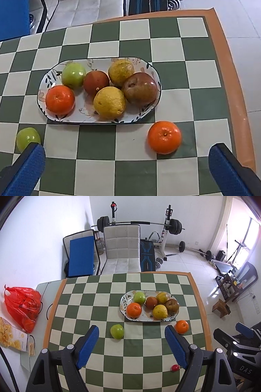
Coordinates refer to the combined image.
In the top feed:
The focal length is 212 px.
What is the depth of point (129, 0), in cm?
150.1
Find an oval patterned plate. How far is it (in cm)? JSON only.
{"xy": [151, 105], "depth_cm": 41.5}
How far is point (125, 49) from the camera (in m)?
0.52
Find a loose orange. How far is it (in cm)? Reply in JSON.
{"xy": [164, 137], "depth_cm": 35.5}
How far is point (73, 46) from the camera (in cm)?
54.7
